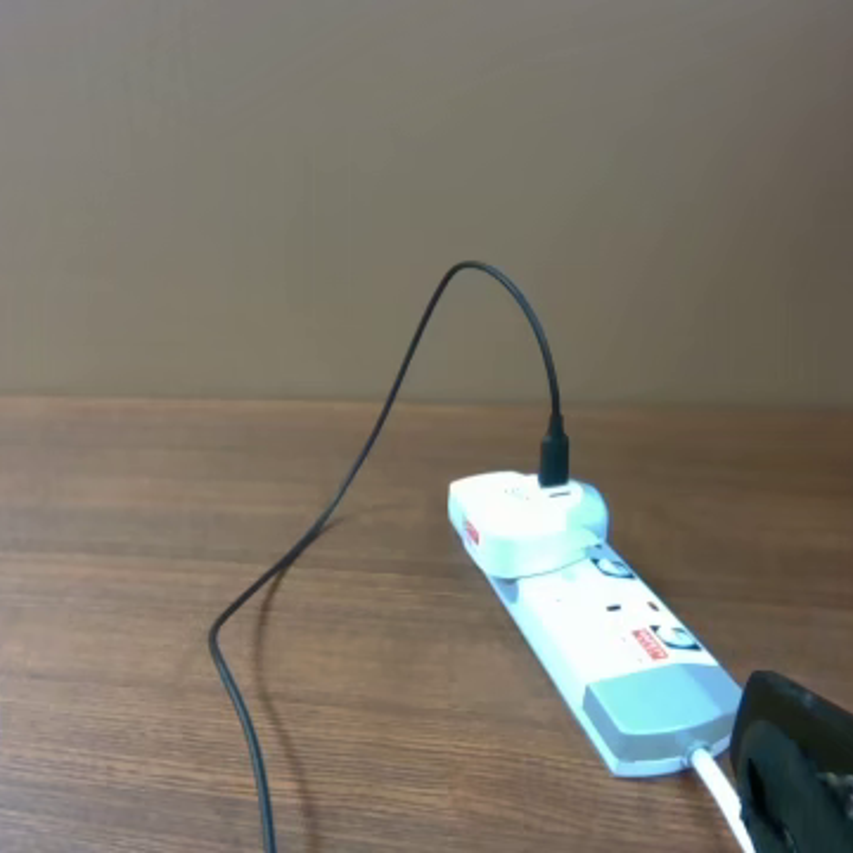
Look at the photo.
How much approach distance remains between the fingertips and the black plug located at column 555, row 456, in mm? 267 millimetres.
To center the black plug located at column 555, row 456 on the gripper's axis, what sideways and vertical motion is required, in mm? Right 92 millimetres; down 100 millimetres.
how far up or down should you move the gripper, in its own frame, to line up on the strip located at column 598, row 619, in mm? Down 150 millimetres.
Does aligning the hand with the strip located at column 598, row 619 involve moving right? Yes.
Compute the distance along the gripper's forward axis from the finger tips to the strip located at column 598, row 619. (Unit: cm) 20.4 centimetres.
